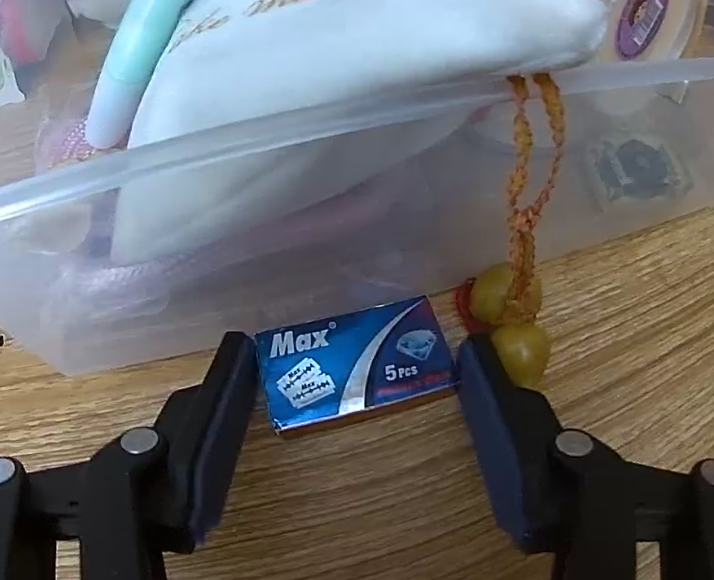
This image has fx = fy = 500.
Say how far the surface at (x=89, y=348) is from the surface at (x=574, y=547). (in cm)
I get 11.4 centimetres.
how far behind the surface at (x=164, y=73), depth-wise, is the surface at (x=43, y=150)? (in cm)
I'd say 3.0 centimetres.
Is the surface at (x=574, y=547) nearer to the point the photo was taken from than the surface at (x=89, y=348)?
yes
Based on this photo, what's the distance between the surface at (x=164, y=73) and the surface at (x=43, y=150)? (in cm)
6.1 centimetres or so.
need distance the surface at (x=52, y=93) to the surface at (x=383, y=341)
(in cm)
That's roughly 14.3 centimetres.
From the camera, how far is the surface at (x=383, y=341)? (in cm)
Around 12.8 centimetres.
